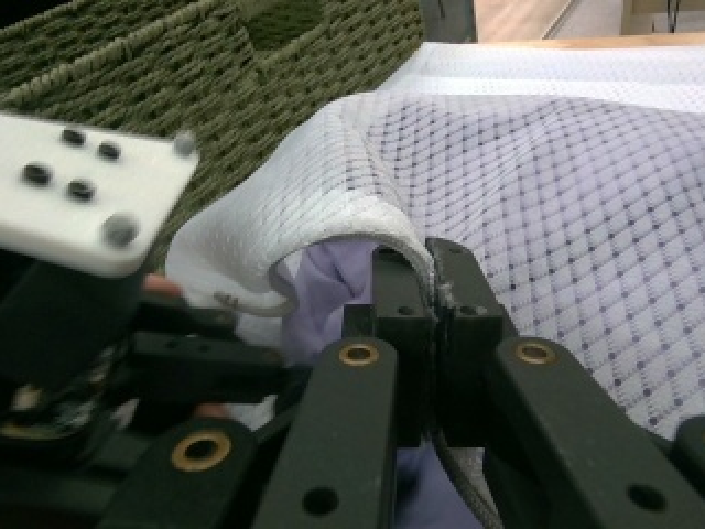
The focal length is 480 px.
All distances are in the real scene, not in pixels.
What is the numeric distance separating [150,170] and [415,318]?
0.228ft

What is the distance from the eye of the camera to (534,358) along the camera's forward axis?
2.72 inches

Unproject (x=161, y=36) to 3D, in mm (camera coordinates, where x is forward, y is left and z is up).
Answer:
(267, 103, 124)

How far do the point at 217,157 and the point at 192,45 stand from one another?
0.213 feet

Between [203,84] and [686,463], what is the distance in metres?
0.301

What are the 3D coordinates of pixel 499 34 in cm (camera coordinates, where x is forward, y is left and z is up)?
(205.9, -64.8, 101.8)

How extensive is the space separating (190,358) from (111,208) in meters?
0.068

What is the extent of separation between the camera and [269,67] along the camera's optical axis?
32.8 cm

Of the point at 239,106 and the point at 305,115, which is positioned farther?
the point at 305,115

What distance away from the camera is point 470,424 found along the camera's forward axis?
8.0 cm

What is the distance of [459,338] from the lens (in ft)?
0.253

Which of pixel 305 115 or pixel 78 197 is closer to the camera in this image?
pixel 78 197

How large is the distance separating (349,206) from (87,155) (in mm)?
57

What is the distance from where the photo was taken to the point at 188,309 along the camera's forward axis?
16.3 cm

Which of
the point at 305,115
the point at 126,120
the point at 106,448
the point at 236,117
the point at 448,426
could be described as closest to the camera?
the point at 448,426

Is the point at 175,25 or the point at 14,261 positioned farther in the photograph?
the point at 175,25

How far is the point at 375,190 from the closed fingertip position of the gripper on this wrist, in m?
0.035

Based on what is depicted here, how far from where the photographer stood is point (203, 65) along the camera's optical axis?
0.290 metres

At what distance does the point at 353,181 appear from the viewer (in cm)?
13.1

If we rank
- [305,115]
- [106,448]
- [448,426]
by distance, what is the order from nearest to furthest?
[448,426]
[106,448]
[305,115]

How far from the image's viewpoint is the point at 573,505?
48 millimetres

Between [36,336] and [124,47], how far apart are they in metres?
0.208

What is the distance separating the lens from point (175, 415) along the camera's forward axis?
0.502 ft

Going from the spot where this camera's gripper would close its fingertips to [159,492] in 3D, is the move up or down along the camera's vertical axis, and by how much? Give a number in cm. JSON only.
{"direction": "down", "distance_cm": 1.7}

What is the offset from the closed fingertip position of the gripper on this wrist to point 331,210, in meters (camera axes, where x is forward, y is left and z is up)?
(0.007, 0.023, 0.020)

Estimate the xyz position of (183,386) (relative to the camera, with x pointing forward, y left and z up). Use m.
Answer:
(0.150, 0.051, -0.037)

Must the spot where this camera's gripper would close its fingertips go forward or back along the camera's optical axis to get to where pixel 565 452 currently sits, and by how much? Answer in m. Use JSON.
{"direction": "back", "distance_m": 0.060}
